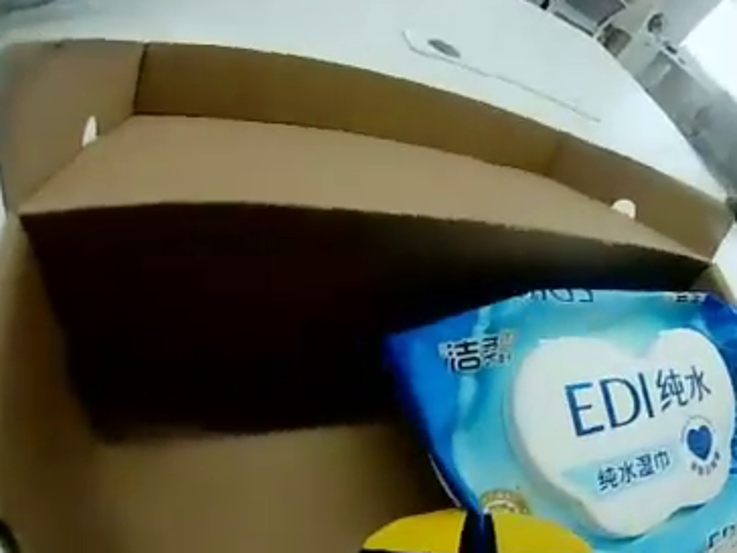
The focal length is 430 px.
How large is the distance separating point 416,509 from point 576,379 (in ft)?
0.265

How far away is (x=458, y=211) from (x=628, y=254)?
0.084 metres

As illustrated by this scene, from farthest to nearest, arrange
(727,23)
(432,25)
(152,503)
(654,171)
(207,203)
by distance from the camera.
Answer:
1. (727,23)
2. (432,25)
3. (654,171)
4. (152,503)
5. (207,203)

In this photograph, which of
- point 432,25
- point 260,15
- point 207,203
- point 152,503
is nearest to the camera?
point 207,203

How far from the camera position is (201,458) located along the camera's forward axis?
137 millimetres

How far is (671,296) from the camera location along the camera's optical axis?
0.479ft

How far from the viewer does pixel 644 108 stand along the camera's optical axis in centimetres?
70.3

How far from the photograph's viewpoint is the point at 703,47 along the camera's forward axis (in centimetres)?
322.9

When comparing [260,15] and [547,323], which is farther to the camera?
[260,15]

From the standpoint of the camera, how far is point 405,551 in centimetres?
7.9

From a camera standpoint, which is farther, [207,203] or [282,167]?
[282,167]

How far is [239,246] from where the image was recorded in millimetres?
104

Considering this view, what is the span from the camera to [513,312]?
0.420 ft

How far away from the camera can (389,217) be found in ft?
0.360

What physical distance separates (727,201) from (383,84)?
740mm

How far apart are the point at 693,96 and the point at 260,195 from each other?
4871 mm

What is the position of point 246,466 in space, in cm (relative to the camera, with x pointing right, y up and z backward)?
(-4.8, -6.6, -14.0)

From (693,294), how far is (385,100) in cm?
19.7

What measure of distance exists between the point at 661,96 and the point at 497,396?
4945 millimetres

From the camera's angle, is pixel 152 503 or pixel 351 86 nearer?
pixel 152 503

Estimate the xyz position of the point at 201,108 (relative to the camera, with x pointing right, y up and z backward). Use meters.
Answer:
(-0.095, 0.090, -0.207)

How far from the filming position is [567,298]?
0.436 ft

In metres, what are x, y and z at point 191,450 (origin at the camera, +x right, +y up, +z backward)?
(-0.068, -0.059, -0.137)
